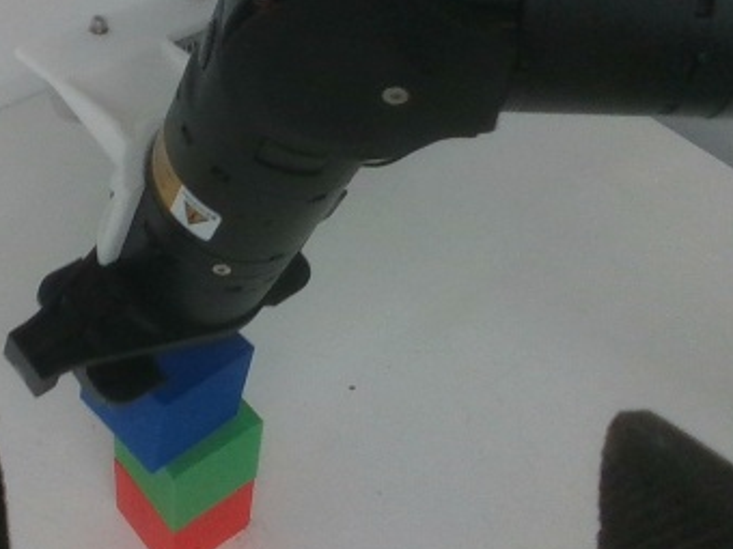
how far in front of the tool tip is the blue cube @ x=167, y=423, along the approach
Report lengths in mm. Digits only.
241

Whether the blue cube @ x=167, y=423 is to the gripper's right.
no

